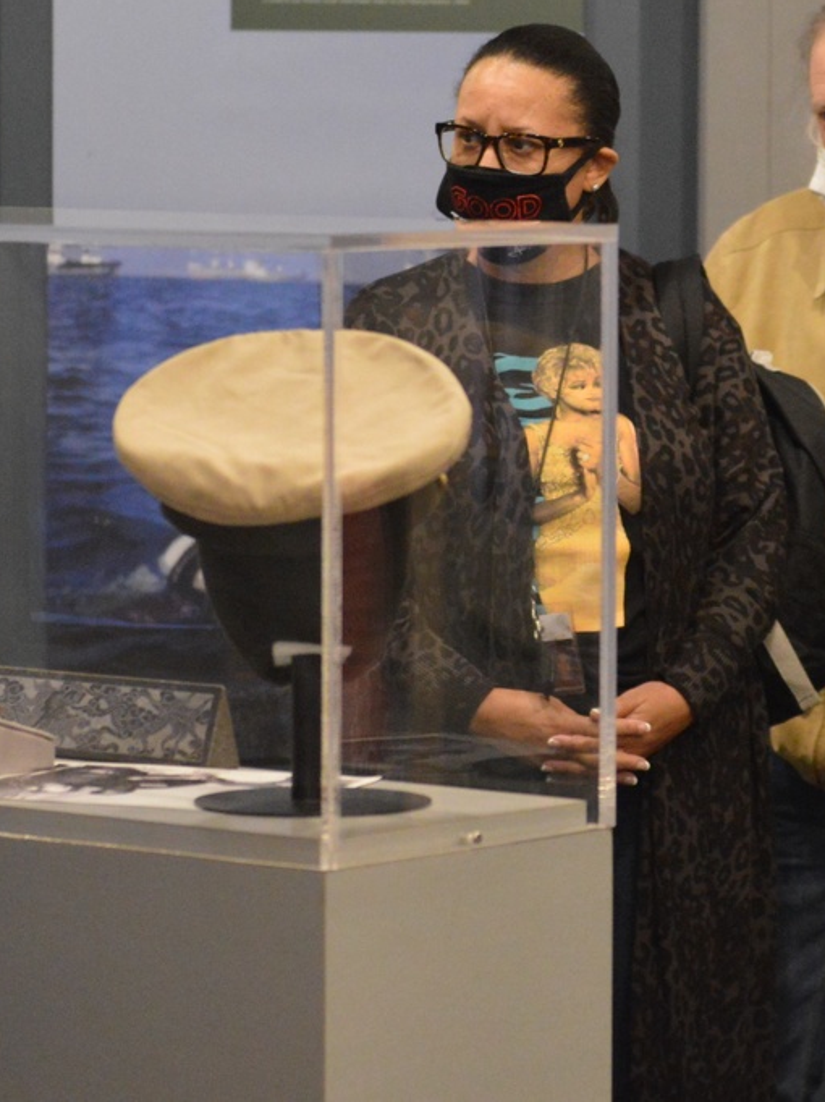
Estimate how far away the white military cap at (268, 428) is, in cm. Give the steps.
Edges: (115, 448), (469, 403)
Actual size ≈ 29.8 cm
Size in the image = √((469 - 115)² + (448 - 403)²) = 357 px
Focal length ≈ 4390 px
Distance from the camera = focal length · actual size / size in the image = 4390 · 29.8 / 357 = 366.4 cm
